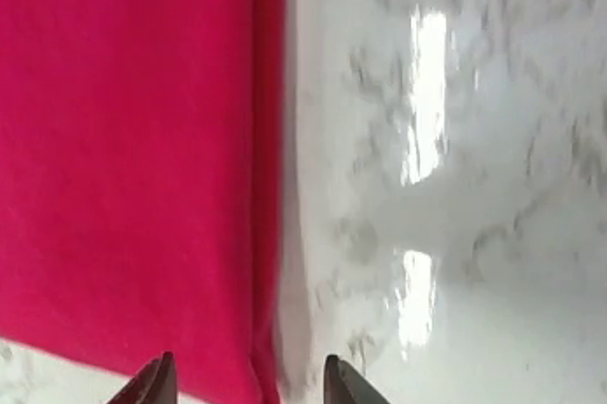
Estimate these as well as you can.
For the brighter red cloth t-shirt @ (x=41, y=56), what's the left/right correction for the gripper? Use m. Should be 0.061 meters to the left.
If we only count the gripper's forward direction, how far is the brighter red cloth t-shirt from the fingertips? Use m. Approx. 0.099 meters.
